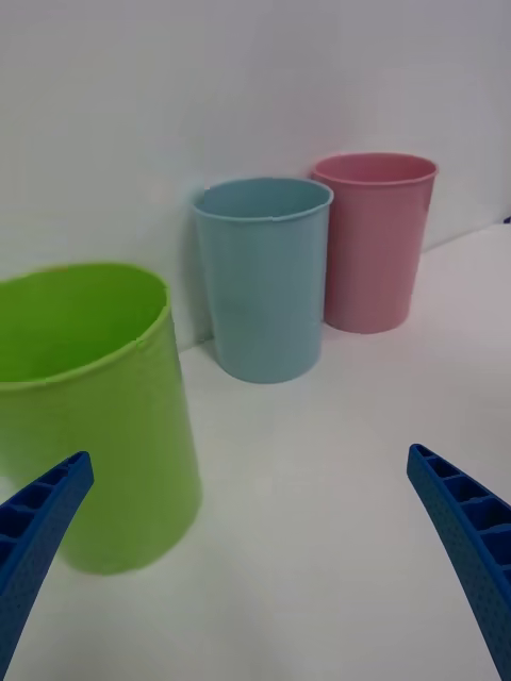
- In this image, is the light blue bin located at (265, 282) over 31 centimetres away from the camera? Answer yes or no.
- Yes
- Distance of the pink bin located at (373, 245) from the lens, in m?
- About 0.542 metres
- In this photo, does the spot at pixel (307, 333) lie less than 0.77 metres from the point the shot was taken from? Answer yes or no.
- Yes
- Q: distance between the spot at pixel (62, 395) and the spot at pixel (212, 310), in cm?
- About 30.6 centimetres
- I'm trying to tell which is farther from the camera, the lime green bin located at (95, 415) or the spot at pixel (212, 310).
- The spot at pixel (212, 310)
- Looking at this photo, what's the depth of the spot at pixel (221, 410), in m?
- About 0.513 metres
